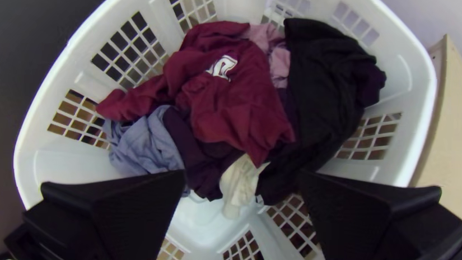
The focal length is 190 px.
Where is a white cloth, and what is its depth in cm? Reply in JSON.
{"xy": [238, 182], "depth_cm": 26.4}
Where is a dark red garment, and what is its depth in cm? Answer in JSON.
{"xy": [214, 82], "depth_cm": 29.5}
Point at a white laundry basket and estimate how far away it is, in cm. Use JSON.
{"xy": [122, 44], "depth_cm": 22.6}
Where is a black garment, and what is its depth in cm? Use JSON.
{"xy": [337, 79], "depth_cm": 25.3}
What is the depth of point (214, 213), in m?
0.344
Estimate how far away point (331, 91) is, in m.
0.254
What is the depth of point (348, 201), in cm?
6.2
